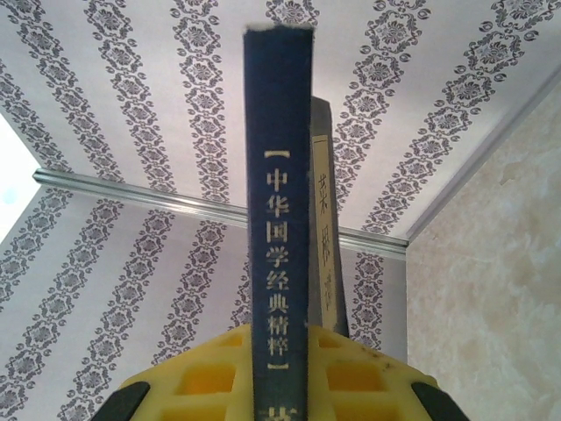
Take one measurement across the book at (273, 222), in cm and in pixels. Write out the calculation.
True size ~ 1.0 cm
Opposite edges: (248, 222), (309, 222)
Size in the image = 309 - 248 = 61 px
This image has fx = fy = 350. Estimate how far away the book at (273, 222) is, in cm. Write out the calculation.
Depth = focal length * true size / size in the image = 350 * 1.0 / 61 = 5.7 cm
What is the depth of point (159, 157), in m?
0.758
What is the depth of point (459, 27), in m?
0.425
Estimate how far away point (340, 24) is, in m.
0.450
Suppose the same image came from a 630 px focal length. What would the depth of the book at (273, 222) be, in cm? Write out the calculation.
Depth = focal length * true size / size in the image = 630 * 1.0 / 61 = 10.3 cm
